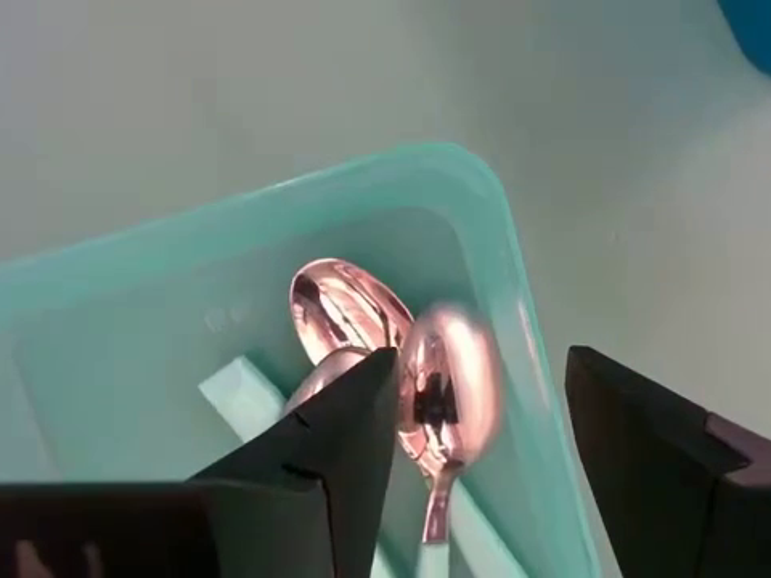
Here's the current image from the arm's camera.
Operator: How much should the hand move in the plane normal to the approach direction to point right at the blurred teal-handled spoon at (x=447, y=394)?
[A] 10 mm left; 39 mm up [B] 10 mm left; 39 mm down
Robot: [B] 10 mm left; 39 mm down
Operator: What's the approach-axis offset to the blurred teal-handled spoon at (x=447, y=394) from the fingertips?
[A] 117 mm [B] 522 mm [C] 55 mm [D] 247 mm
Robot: [C] 55 mm
